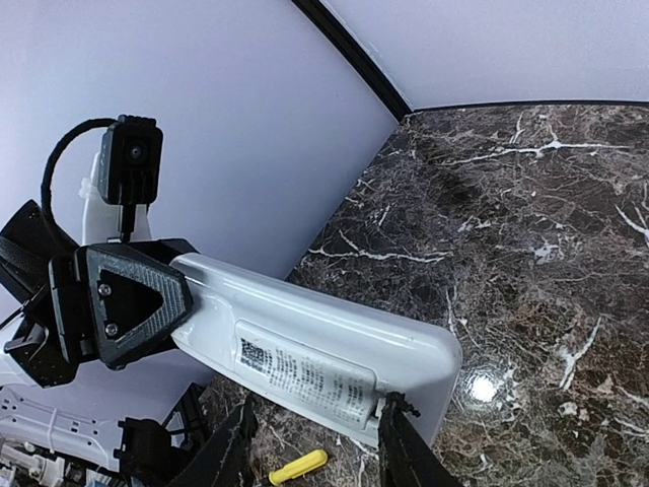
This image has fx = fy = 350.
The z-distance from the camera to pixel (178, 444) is 519 millimeters.
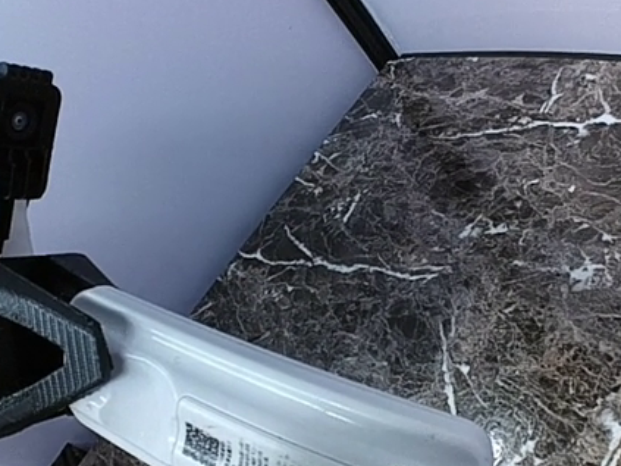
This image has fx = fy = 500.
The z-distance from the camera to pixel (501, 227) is 400 millimeters.
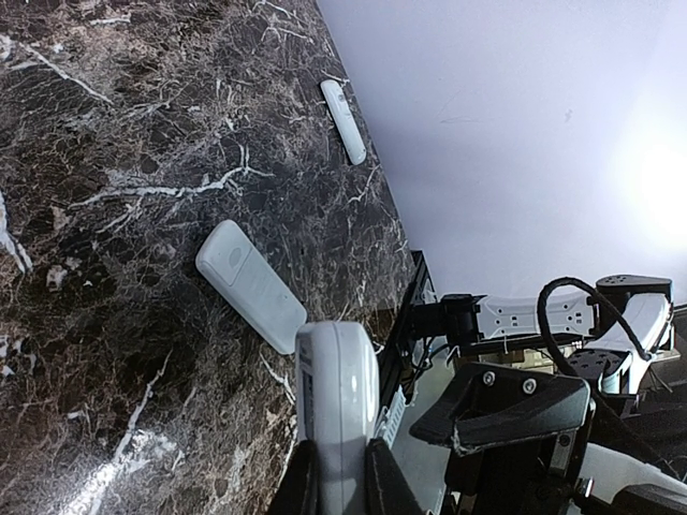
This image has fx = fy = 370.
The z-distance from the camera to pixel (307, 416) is 92 millimeters.
